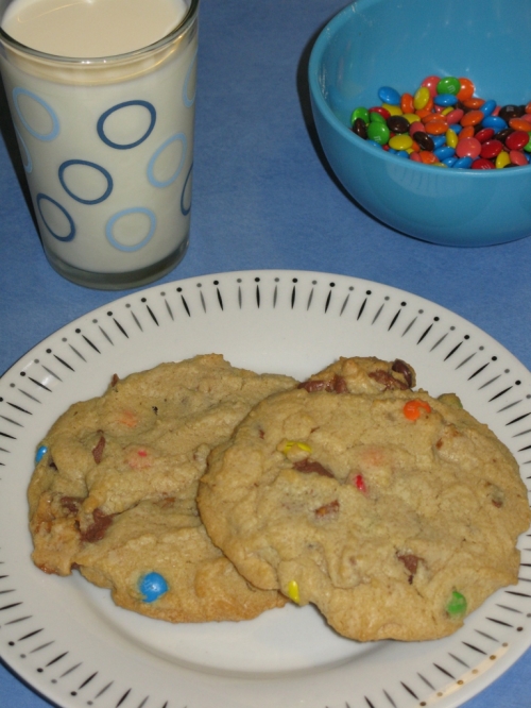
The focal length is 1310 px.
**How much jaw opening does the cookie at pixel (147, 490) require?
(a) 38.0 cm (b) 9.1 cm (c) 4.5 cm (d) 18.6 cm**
b

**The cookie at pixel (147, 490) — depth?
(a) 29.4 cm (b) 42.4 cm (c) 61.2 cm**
b

